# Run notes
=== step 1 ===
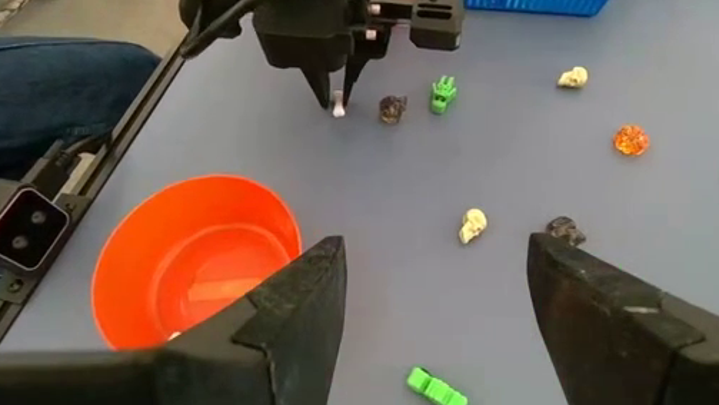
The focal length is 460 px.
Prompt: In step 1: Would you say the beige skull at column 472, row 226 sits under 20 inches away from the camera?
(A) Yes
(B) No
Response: (A)

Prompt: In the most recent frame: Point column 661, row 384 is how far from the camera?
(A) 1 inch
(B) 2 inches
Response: (B)

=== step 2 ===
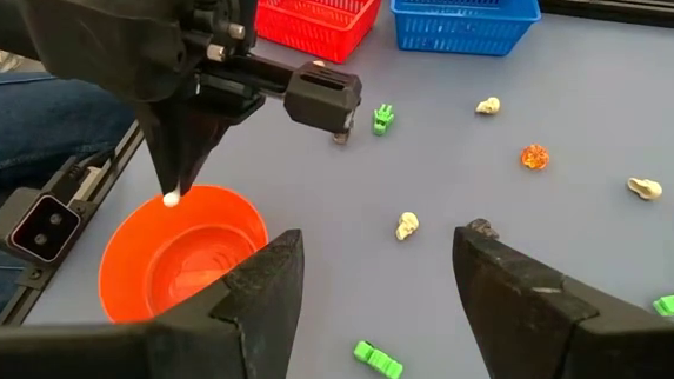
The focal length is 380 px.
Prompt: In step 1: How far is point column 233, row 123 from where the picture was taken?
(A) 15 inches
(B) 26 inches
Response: (A)

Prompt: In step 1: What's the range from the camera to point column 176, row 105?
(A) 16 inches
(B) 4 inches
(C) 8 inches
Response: (A)

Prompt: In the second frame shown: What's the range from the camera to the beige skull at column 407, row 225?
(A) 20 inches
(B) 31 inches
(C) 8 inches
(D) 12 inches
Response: (D)

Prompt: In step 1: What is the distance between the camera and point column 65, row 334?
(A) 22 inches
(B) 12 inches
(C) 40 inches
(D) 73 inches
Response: (B)

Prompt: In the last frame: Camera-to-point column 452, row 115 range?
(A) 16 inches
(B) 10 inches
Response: (A)

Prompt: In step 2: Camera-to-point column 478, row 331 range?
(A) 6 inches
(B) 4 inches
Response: (B)

